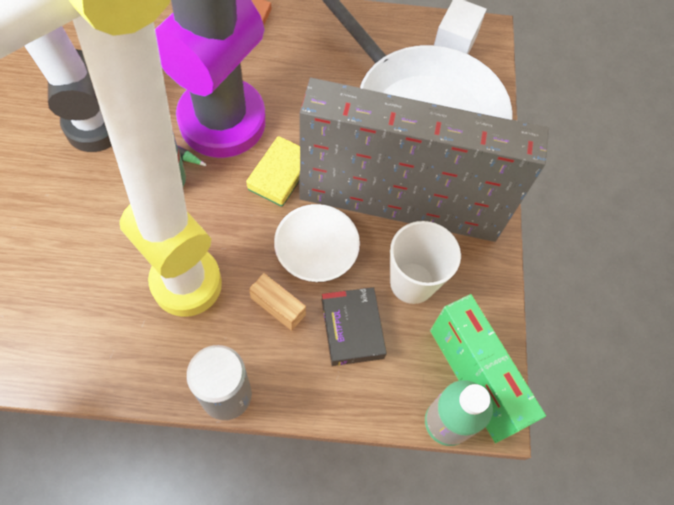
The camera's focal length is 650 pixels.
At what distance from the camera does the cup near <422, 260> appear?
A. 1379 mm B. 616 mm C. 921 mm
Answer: C.
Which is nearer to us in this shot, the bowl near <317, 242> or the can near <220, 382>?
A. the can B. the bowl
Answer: A.
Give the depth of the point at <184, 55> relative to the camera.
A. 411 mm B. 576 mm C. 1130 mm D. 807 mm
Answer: D.
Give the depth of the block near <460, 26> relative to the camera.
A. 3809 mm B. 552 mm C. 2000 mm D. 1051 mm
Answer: D.
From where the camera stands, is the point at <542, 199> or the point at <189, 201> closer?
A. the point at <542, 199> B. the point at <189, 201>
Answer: B.
